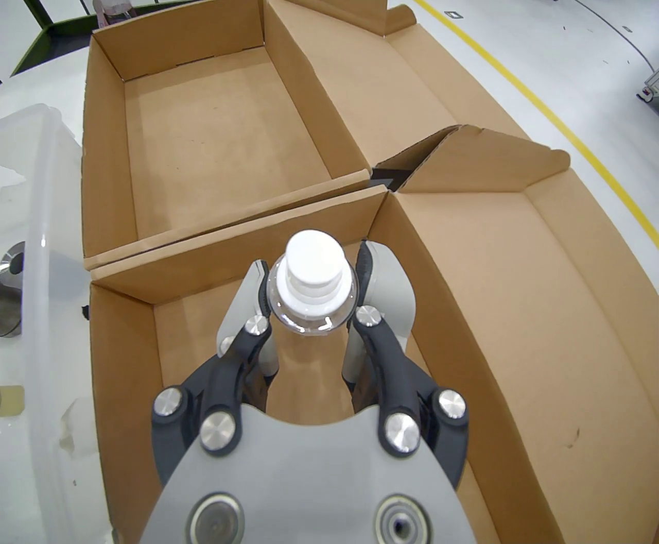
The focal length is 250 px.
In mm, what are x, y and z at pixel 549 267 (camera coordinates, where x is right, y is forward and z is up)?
(209, 216, -4)

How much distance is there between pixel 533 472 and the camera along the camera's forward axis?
0.395 ft

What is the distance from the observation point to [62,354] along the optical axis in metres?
0.198

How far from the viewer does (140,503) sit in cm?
12.4

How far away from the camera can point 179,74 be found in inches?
12.56

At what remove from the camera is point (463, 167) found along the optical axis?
0.615 feet

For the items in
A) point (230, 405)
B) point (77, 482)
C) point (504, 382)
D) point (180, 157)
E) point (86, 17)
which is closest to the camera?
point (230, 405)

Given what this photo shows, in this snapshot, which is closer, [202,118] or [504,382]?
[504,382]

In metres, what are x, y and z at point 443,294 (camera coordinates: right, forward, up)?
(0.079, 0.160, -0.021)

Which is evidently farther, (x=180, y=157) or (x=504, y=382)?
(x=180, y=157)

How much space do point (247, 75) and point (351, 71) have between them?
0.154 m

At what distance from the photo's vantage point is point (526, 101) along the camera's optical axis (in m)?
1.287

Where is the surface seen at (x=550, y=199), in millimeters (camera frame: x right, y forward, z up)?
(256, 261, 71)

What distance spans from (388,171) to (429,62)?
307 mm

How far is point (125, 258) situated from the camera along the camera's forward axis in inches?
6.28

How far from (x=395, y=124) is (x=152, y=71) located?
1.117 feet

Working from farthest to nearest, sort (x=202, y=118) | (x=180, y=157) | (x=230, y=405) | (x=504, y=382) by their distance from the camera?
(x=202, y=118), (x=180, y=157), (x=504, y=382), (x=230, y=405)

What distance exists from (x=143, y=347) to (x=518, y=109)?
5.979 feet

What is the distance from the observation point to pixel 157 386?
18.1 centimetres

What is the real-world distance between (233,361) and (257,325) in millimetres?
16

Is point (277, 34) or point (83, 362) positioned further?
point (277, 34)

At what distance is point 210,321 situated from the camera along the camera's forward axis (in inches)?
8.22

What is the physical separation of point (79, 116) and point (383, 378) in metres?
0.468
